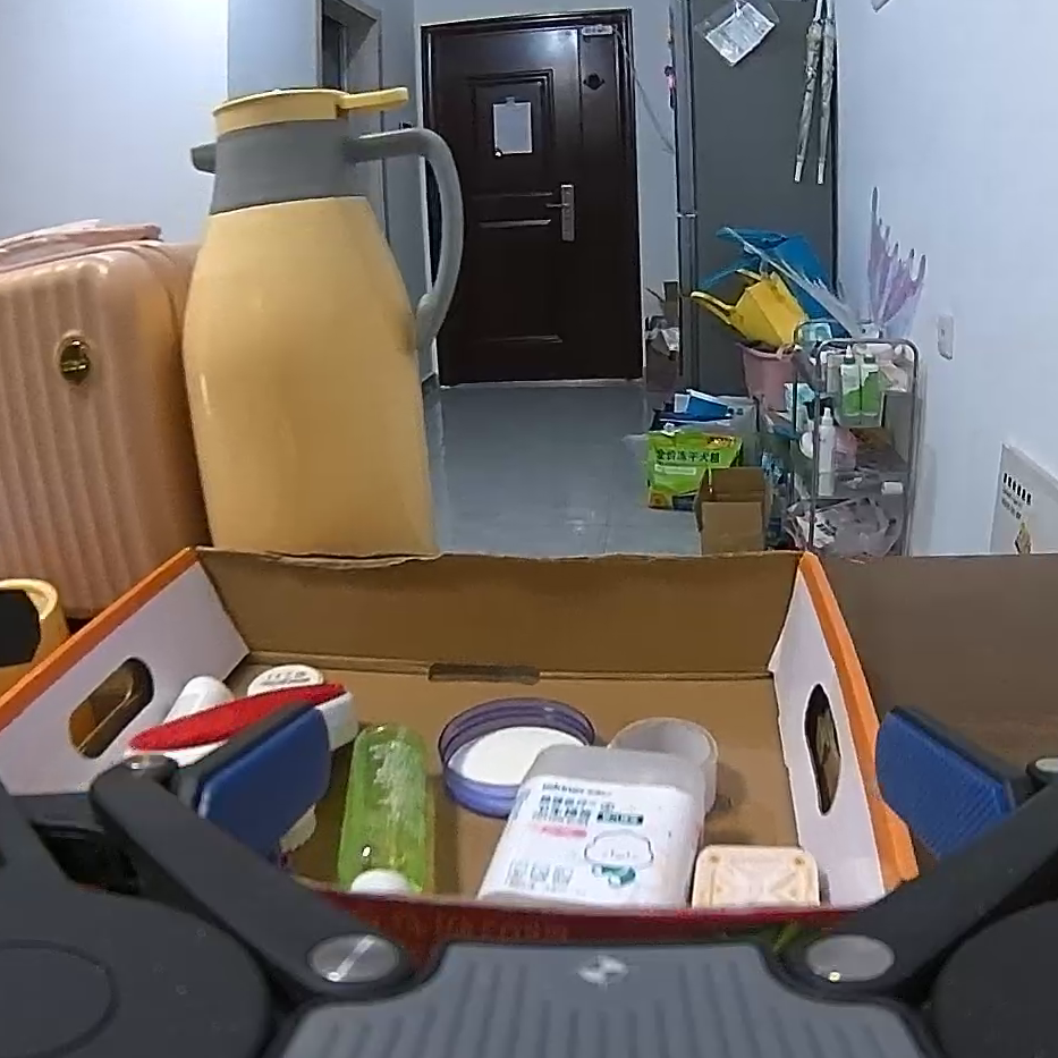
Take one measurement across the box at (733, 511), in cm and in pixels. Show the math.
Actual size ~ 18.3 cm
Edge pixels: (695, 511), (768, 511)
Size in pixels = 768 - 695 = 73 px
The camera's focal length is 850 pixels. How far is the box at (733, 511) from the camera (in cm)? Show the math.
Distance = focal length * actual size / size in pixels = 850 * 18.3 / 73 = 213.1 cm
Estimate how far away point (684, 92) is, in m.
2.646
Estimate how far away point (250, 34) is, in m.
2.355
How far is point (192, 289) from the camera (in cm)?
42.1
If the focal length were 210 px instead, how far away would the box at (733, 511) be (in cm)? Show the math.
Distance = focal length * actual size / size in pixels = 210 * 18.3 / 73 = 52.6 cm
